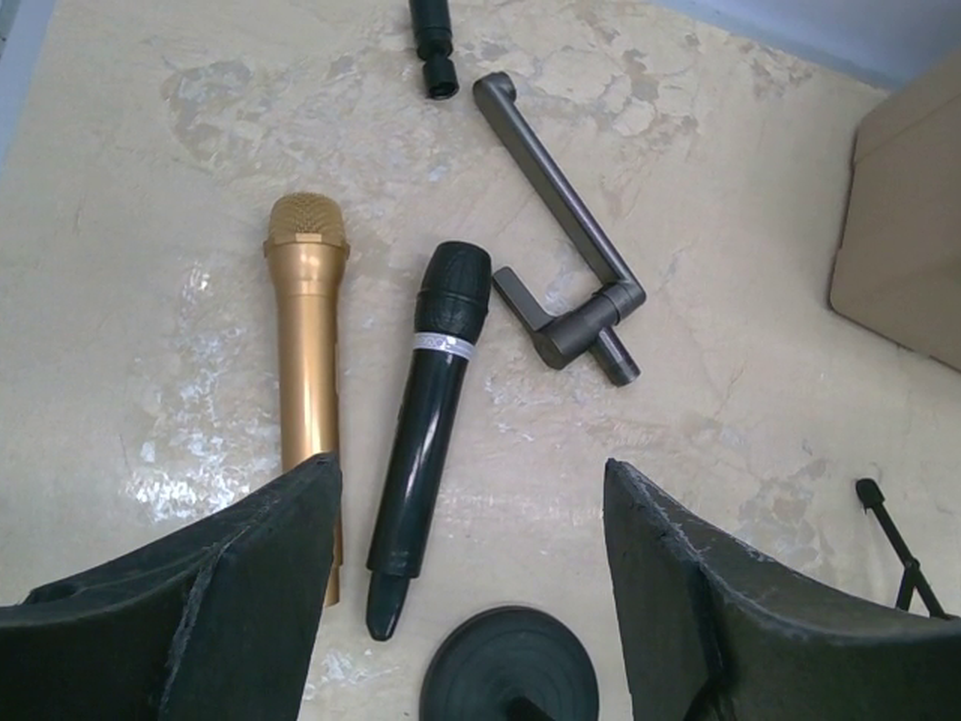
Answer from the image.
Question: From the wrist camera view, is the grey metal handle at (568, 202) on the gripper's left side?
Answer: no

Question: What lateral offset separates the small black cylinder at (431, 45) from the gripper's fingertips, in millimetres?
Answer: left: 42

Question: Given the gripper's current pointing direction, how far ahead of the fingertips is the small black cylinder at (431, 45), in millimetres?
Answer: 376

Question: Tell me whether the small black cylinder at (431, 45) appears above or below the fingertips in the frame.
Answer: above

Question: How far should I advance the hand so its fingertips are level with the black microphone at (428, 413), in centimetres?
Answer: 14.8

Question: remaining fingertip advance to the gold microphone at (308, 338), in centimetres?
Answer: 17.1

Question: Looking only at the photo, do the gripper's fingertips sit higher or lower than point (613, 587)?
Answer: higher

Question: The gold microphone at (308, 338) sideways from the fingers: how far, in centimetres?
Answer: left: 10.2

